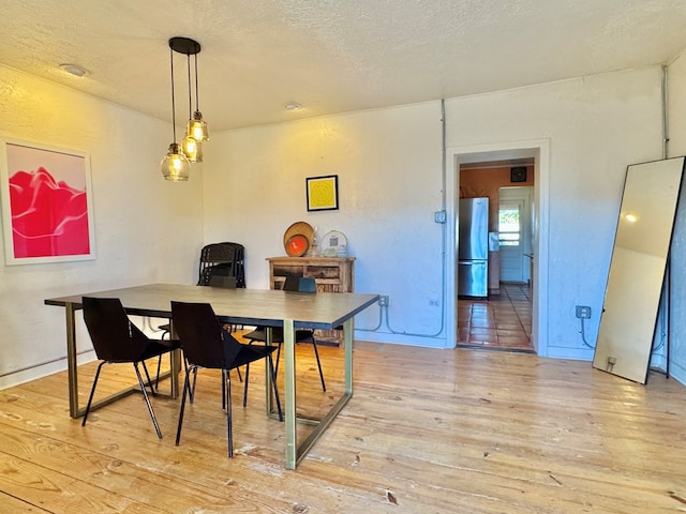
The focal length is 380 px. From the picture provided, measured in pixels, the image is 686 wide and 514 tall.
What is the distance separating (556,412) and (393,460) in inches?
49.5

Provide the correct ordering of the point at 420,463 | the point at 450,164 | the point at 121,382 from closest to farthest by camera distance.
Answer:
the point at 420,463, the point at 121,382, the point at 450,164

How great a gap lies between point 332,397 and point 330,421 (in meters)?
0.40

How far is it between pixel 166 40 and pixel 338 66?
127cm

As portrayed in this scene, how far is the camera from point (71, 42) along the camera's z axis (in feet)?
8.70

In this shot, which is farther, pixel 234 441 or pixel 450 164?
pixel 450 164

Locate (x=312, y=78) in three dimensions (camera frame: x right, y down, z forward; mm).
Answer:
(-268, -1565, 3322)

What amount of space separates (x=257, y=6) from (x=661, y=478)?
3.31 metres

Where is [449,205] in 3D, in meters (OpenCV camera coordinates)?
(1.12, -0.54, 3.96)

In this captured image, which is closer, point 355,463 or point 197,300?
point 355,463

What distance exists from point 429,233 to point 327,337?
1.59 metres

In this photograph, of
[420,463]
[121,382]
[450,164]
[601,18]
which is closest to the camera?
[420,463]

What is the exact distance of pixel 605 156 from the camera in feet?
11.3

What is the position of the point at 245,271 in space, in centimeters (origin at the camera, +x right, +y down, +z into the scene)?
(-127, 19, 496)

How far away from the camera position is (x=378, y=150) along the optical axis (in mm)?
4191

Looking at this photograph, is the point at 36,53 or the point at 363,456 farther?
the point at 36,53

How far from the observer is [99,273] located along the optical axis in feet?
12.4

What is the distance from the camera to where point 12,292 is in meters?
3.12

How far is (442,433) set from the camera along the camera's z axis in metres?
2.29

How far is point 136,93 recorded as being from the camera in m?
3.63

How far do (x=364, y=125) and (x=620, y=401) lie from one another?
339 centimetres

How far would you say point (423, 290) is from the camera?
13.5ft

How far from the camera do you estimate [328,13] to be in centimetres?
234
